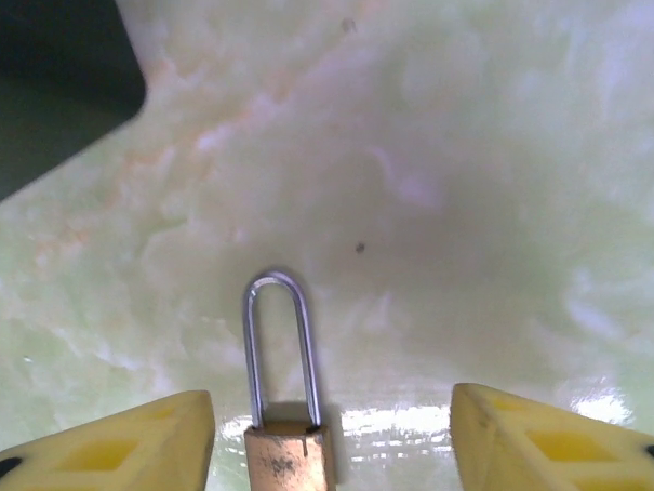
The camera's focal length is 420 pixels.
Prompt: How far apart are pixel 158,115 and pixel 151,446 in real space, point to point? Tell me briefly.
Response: 12.8 cm or so.

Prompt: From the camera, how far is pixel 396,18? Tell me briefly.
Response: Maybe 13.0 cm.

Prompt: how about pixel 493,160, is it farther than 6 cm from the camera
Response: Yep

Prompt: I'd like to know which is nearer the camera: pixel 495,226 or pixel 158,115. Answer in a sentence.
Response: That's pixel 495,226.

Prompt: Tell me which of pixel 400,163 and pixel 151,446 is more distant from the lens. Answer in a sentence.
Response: Pixel 400,163 is further away.

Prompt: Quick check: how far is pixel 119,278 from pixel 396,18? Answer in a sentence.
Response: The distance is about 14.1 cm.

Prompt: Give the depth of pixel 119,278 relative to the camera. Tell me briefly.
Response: Looks like 17.1 cm.

